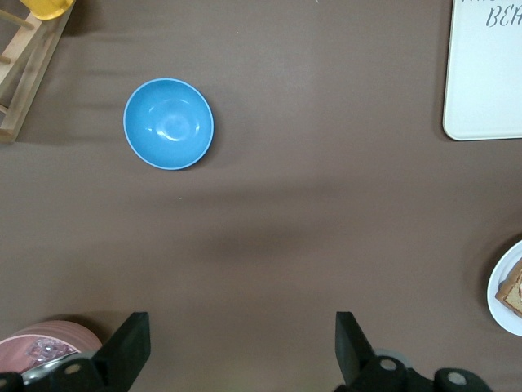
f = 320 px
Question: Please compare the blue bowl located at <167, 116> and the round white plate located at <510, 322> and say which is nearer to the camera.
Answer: The blue bowl

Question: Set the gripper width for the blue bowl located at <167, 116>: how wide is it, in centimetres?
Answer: 13.5 centimetres

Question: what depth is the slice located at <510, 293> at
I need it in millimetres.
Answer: 580 millimetres

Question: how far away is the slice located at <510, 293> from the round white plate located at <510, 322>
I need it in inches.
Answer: 2.5 inches

